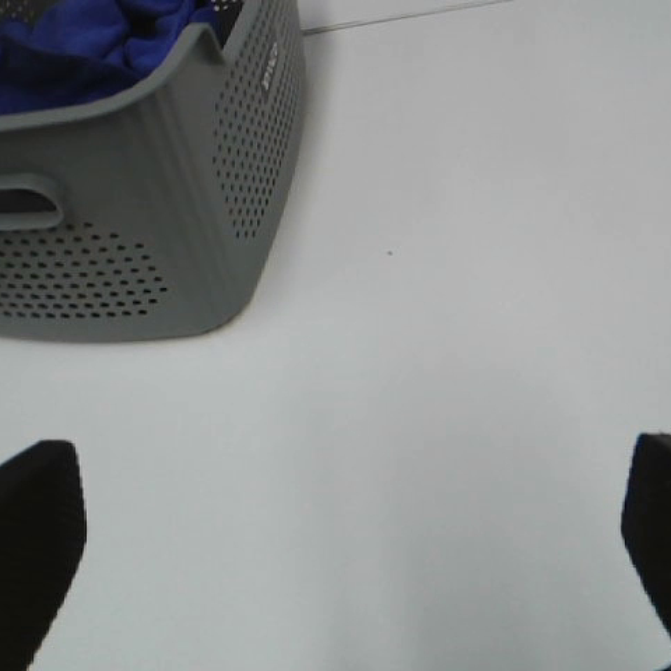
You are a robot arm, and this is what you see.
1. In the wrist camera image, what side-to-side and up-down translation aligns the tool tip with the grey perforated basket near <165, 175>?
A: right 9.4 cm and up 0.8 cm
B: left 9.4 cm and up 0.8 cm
B
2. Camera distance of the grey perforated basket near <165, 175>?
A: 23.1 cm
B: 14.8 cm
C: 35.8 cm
C
